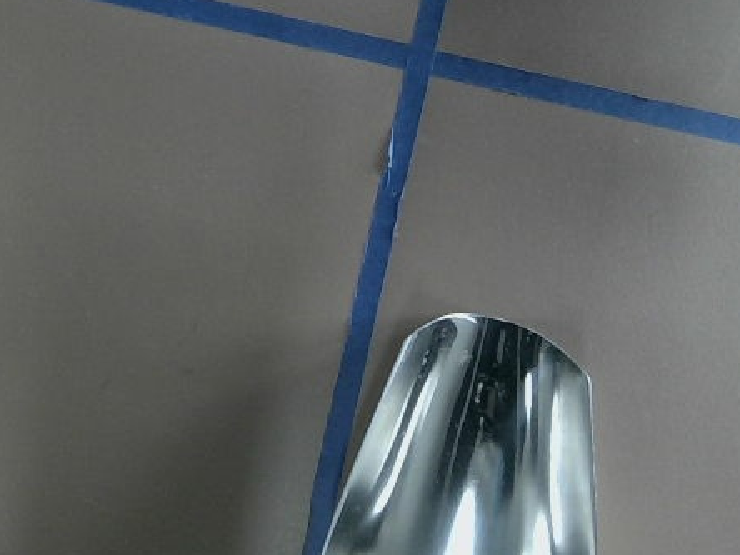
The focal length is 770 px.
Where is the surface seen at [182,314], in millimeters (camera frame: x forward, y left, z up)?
(303, 73, -14)

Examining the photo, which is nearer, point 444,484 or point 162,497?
point 444,484

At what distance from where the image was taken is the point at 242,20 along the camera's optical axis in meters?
0.300

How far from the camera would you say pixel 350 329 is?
0.304 metres

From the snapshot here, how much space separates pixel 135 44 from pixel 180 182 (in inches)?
2.21

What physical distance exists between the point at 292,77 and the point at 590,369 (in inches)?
6.46

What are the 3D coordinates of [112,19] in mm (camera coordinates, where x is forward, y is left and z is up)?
(300, 100, 100)

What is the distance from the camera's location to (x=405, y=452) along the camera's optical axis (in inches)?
11.27

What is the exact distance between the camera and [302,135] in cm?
30.2

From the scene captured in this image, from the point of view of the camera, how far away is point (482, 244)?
303mm

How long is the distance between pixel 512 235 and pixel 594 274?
0.036 meters

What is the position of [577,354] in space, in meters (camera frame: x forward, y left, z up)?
(0.303, -0.082, -0.030)

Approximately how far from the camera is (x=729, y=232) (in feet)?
0.993

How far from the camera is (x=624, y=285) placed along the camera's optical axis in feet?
0.995

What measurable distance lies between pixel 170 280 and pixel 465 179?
122 mm

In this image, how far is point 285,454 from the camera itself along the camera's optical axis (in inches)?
12.00

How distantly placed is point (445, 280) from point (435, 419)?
0.178 ft

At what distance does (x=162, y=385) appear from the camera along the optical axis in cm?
30.4

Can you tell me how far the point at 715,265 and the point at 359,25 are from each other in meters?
0.170
